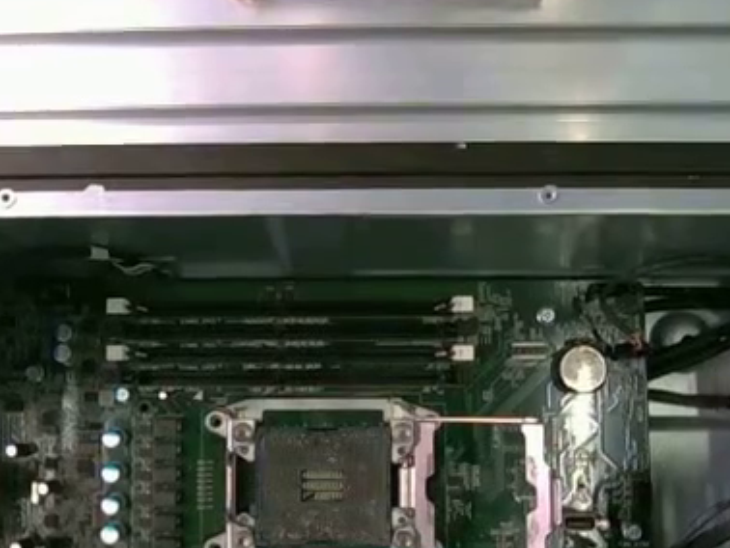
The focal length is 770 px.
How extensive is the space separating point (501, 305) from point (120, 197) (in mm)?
199

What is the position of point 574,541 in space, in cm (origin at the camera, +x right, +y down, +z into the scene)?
(9.1, 11.6, 32.9)

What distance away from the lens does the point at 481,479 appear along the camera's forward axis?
0.333 meters

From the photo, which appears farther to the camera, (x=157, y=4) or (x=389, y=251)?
(x=157, y=4)

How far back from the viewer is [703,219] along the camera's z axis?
20.5 centimetres

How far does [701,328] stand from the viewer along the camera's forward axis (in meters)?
0.366

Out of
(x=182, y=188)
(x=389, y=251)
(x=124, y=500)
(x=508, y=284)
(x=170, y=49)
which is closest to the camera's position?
(x=182, y=188)

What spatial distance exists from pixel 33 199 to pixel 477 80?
24.4 centimetres

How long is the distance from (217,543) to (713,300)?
252mm

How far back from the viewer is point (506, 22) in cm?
38.7

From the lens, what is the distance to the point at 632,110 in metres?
0.380

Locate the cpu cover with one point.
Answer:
[537,500]

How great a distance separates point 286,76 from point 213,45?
0.039 metres

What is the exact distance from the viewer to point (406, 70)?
0.380 metres

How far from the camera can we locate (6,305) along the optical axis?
0.334 metres

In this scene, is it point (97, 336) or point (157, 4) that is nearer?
point (97, 336)

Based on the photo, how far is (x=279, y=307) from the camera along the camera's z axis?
33.9 centimetres

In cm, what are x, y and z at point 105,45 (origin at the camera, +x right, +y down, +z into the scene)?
(-12.6, -11.0, 37.3)
